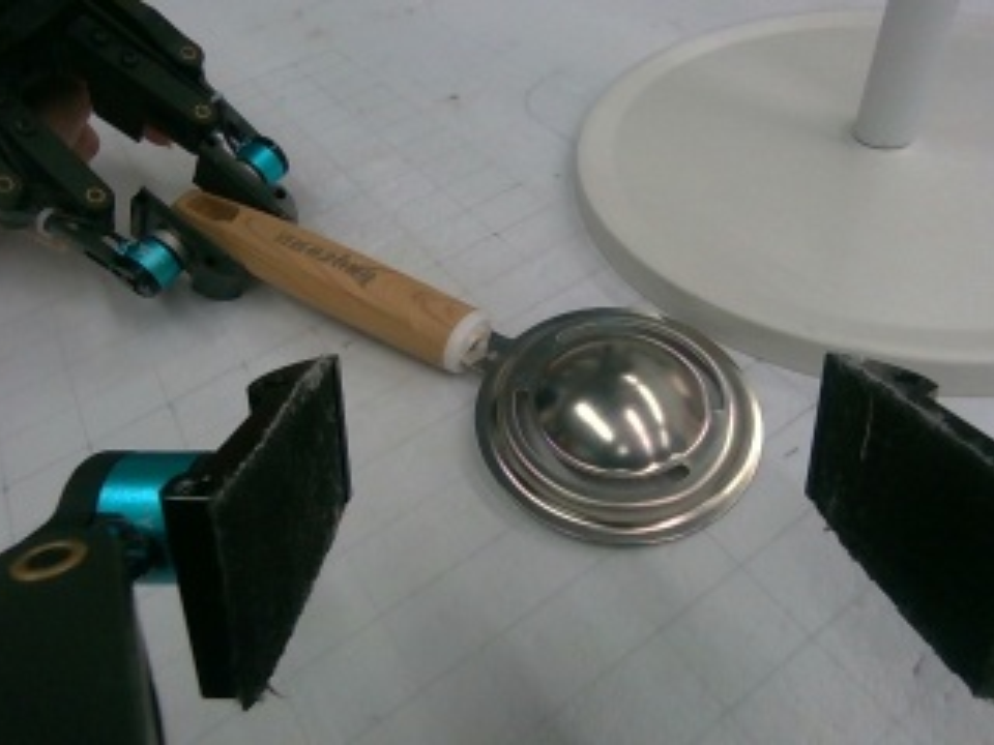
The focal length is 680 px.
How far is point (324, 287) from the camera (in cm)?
20.3
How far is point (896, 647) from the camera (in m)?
0.13
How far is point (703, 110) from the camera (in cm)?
25.4
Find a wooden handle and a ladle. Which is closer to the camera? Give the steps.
Wooden handle: pixel (371, 296), depth ≈ 19.7 cm
Ladle: pixel (616, 401), depth ≈ 17.3 cm
Depths: 17.3 < 19.7
Closer: ladle
